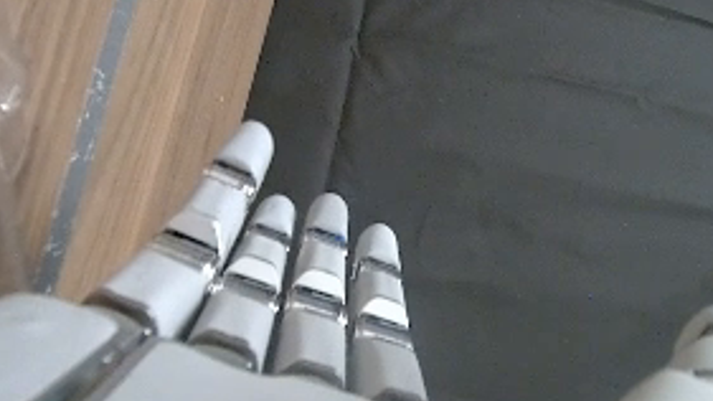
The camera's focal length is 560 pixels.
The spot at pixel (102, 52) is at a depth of 242 mm.
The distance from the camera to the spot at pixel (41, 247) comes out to 227 mm.
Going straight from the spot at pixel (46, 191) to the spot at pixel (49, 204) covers 6 mm.
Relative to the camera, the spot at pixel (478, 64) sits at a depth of 543 mm.
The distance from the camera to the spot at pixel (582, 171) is 540 mm.
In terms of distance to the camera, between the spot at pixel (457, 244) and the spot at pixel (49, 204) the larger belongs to the spot at pixel (457, 244).
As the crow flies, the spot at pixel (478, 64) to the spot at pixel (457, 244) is 161 mm.
